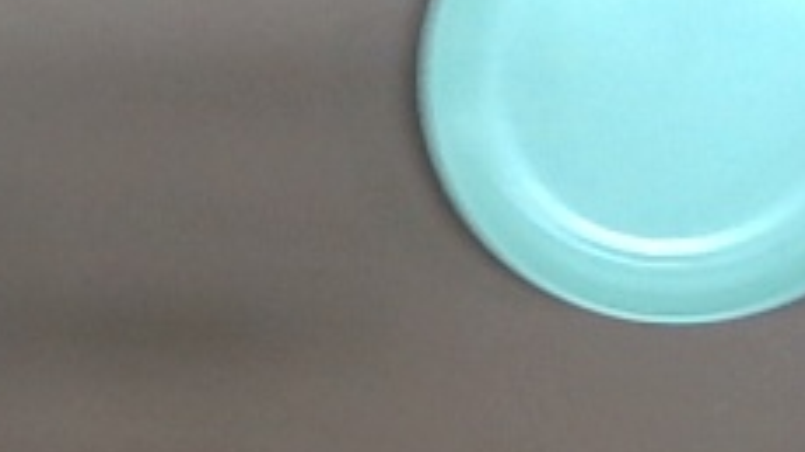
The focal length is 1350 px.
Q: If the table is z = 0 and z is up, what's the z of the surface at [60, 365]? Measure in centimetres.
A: 0.0
